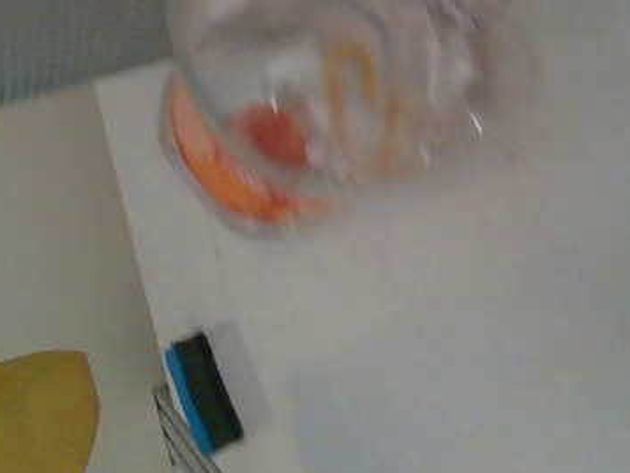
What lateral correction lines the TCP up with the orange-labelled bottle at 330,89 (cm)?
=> Something like 1.2 cm to the left.
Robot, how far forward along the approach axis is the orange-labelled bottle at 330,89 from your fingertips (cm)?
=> That'd be 3.7 cm.
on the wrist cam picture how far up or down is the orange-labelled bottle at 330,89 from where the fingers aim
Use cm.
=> Target offset 2.8 cm up.
